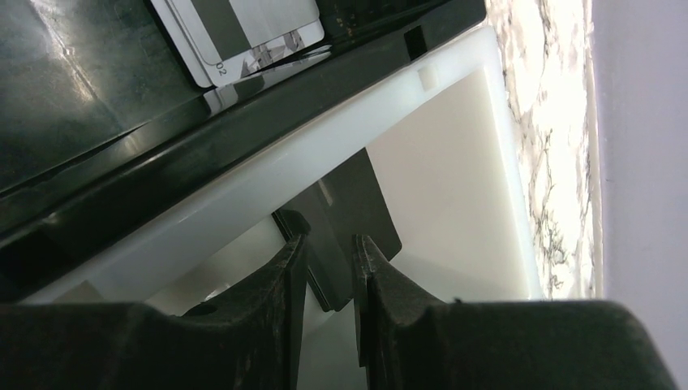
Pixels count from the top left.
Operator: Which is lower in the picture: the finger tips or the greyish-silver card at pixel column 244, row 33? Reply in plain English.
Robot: In the picture, the finger tips appear lower than the greyish-silver card at pixel column 244, row 33.
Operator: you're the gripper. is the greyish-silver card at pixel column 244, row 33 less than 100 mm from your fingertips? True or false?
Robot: true
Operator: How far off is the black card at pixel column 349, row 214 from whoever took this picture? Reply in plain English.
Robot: Maybe 173 mm.
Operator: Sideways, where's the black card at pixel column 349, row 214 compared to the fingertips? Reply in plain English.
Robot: Approximately 8 mm to the right.
